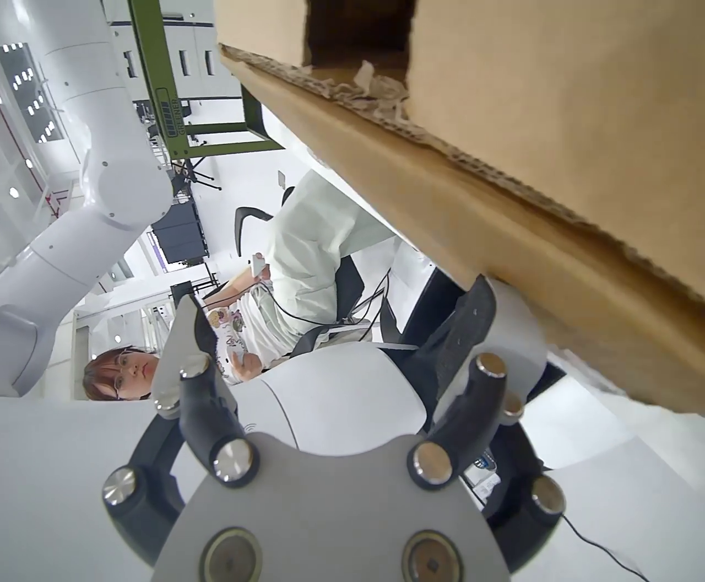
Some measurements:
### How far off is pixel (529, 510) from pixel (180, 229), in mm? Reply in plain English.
The estimated distance from pixel (529, 510) to pixel (180, 229) is 5983 mm.

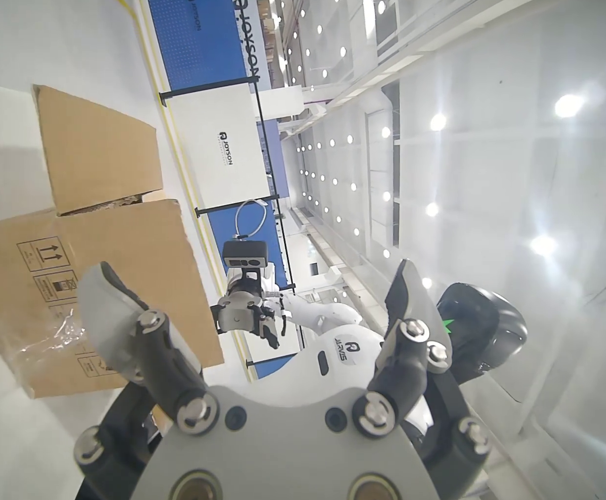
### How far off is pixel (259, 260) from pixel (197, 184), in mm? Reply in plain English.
The estimated distance from pixel (259, 260) to pixel (197, 184) is 2907 mm.

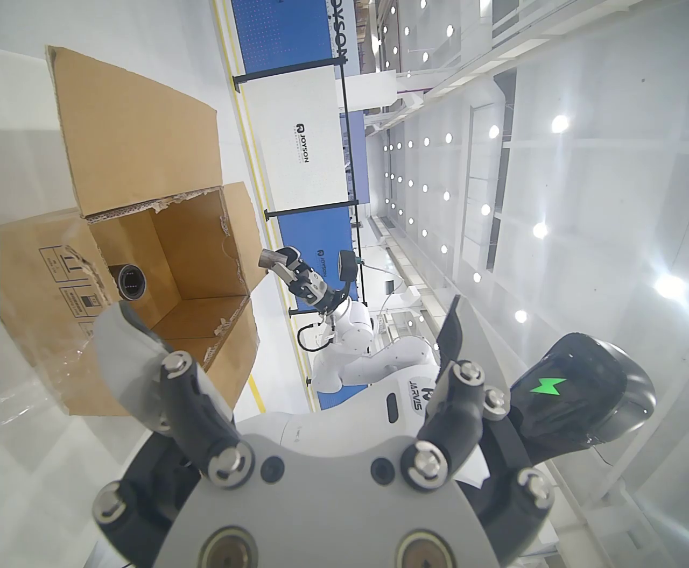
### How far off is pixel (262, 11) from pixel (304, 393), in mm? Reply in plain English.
The estimated distance from pixel (262, 11) to pixel (304, 393) is 4661 mm.

